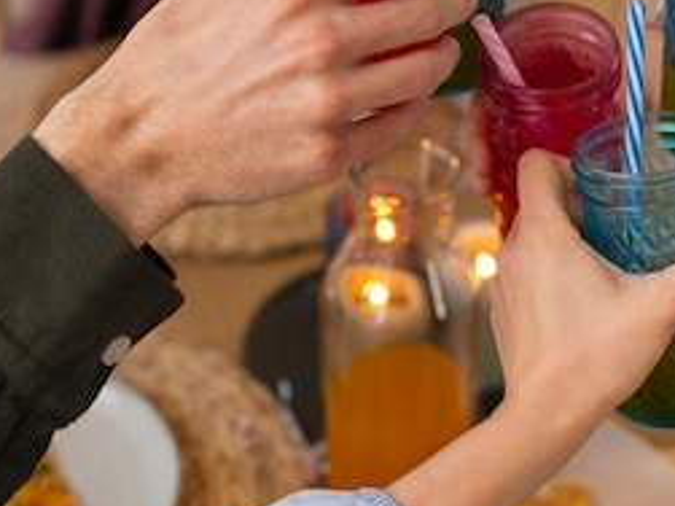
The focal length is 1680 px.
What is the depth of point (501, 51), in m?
1.029
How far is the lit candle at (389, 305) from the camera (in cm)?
120.8
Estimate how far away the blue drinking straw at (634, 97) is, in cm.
93.5
